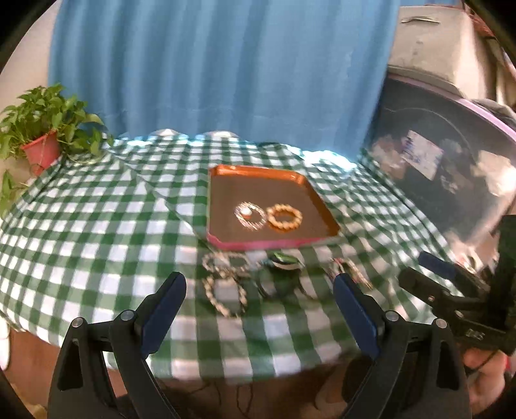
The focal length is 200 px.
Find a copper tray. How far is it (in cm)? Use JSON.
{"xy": [233, 185], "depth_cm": 45.2}
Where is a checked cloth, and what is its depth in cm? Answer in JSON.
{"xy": [94, 238], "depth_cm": 25.8}
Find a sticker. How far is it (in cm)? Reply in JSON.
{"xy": [420, 153], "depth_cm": 45.4}
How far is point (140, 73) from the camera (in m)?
0.40
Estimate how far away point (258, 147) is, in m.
0.65
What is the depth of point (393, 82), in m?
0.48
